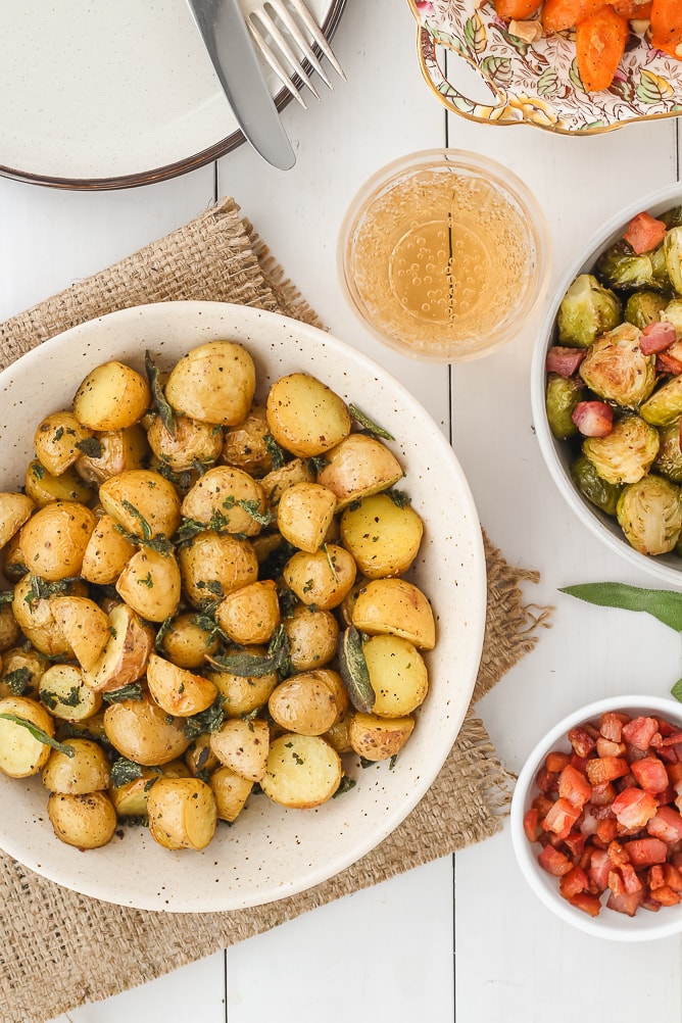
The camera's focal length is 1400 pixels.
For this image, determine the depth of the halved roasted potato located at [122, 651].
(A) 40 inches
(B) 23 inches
(B) 23 inches
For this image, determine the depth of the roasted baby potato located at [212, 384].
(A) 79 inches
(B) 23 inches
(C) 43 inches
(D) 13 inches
(B) 23 inches
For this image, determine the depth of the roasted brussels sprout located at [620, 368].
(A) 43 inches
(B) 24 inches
(B) 24 inches
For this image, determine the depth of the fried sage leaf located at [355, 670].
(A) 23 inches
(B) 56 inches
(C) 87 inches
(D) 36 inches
(A) 23 inches
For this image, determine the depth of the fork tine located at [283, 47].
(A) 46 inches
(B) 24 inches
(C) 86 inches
(B) 24 inches
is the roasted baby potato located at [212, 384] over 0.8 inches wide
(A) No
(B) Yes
(B) Yes
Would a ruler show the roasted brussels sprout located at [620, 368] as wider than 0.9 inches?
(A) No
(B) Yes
(B) Yes
